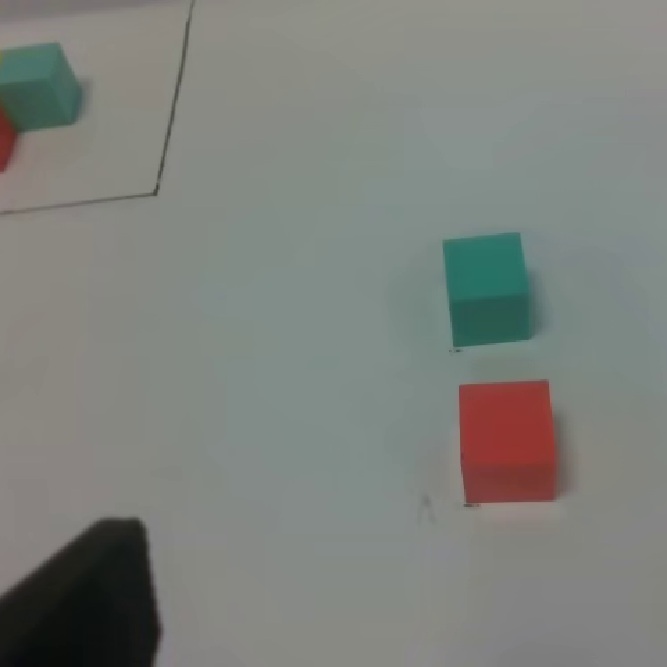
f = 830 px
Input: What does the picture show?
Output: Small colored blocks sit on a pale, smooth surface marked with thin dark lines, with a blurry black object in the lower left corner.
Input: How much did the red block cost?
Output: The photo can't tell.
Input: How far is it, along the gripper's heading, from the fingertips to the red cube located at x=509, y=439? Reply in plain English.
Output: I'd say 20.2 centimeters.
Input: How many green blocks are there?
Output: Two.
